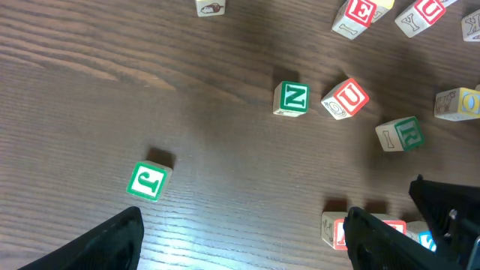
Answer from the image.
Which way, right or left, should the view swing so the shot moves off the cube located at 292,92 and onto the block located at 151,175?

left

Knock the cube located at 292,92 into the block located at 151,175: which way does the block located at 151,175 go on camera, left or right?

left

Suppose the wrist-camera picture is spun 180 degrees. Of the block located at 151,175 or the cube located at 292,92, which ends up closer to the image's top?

the block

